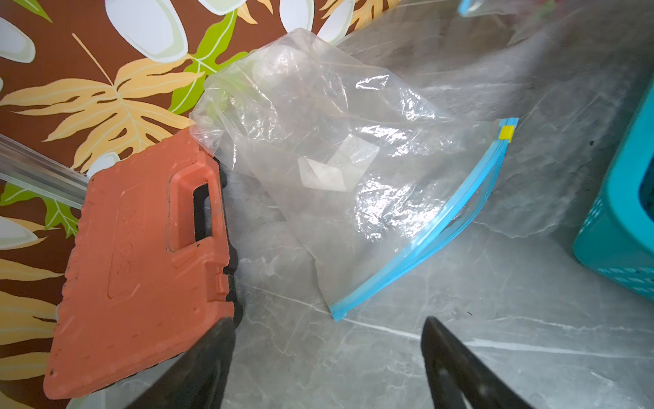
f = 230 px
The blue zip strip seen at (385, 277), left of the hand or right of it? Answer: Right.
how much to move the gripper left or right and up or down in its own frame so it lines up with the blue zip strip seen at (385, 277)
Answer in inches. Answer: 2.1 inches right, 2.5 inches down.
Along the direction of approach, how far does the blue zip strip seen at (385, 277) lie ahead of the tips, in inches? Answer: 3.7 inches.
